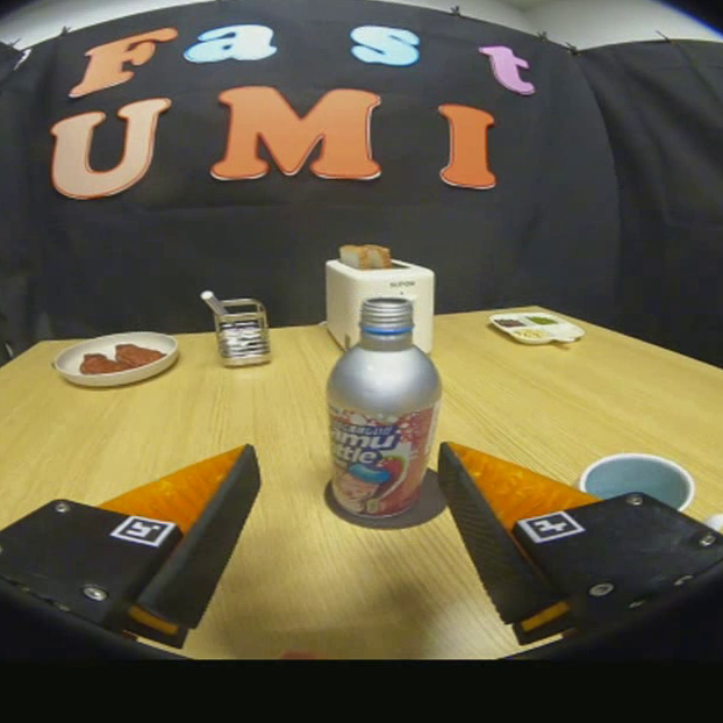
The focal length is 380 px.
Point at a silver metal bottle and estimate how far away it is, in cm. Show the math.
Location: (383, 415)
Endpoints: (329, 407), (439, 407)
Span in the image = 439 - 329 = 110 px
Actual span: about 6.0 cm
Depth = focal length * actual span / span in the image = 380 * 6.0 / 110 = 20.7 cm
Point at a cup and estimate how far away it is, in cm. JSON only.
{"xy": [638, 478], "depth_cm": 14.1}
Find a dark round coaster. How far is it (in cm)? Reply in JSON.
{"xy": [387, 516], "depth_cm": 22.3}
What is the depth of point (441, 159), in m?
0.704
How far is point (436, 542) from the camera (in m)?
0.193
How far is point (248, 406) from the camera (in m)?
0.395
